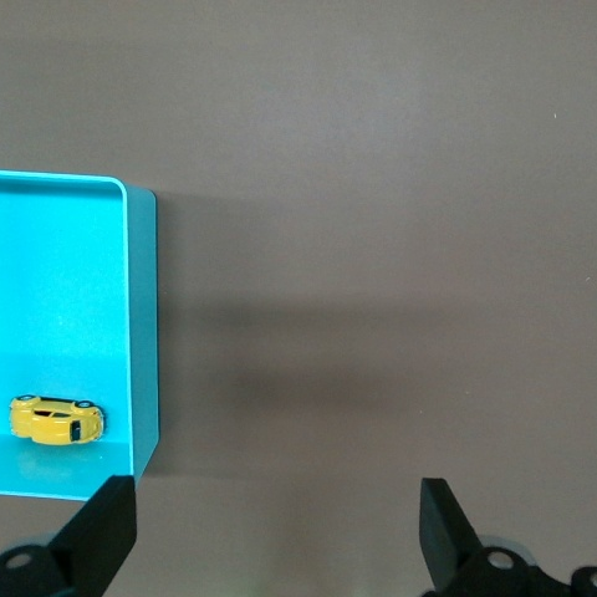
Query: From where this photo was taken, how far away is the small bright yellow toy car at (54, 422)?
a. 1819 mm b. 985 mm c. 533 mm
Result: c.
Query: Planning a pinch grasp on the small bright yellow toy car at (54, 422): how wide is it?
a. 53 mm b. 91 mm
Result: a.
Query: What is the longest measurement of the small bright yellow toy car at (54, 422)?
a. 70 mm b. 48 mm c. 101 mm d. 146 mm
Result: c.
